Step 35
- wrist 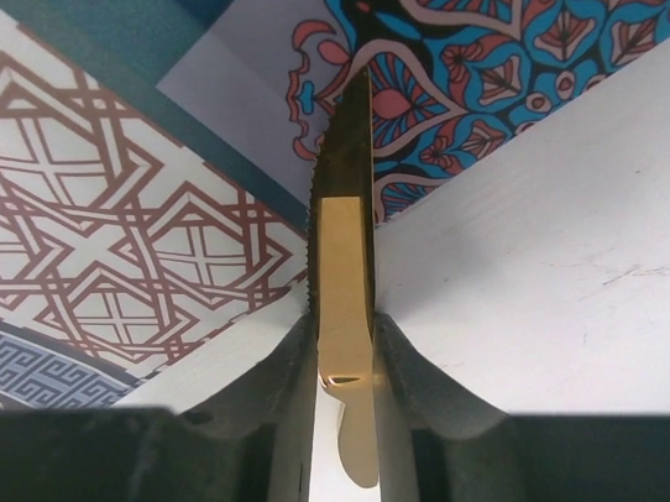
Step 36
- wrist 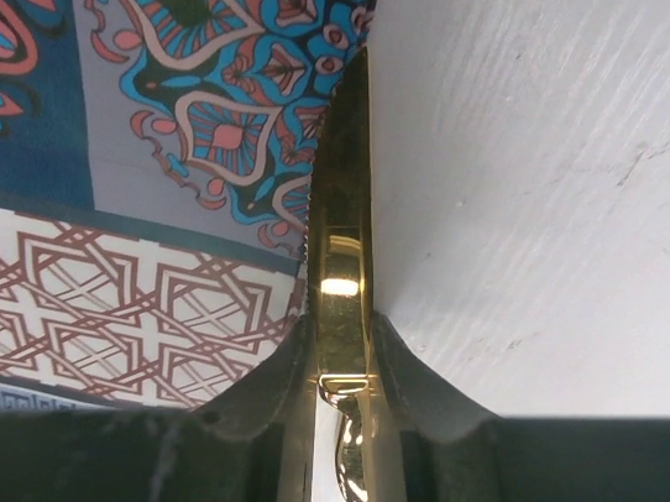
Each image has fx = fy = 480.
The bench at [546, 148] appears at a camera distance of 10.8 cm.
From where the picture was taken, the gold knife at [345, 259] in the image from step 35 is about 12.1 cm away.
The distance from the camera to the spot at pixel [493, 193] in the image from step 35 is 11.3 cm.
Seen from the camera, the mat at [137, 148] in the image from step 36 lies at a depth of 11.4 cm.
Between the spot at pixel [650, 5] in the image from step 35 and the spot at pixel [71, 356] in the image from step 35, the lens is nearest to the spot at pixel [650, 5] in the image from step 35.
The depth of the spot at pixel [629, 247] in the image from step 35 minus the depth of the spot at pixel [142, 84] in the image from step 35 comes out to 3.8 cm.
